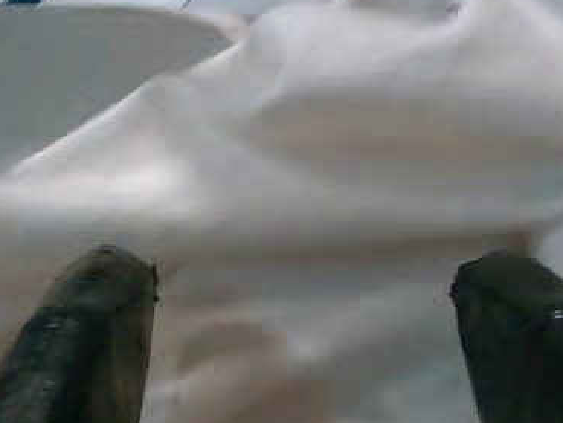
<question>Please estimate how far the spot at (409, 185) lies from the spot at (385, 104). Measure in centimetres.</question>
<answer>1.6 centimetres</answer>
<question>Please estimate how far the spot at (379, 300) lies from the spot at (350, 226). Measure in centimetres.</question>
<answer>1.5 centimetres</answer>
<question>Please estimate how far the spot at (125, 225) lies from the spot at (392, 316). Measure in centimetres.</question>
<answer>5.1 centimetres</answer>
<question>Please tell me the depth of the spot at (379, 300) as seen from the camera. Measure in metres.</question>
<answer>0.115 metres</answer>
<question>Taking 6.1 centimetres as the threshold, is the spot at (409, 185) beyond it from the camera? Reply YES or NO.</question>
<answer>YES</answer>
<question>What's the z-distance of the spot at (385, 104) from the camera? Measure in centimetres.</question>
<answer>11.0 centimetres</answer>
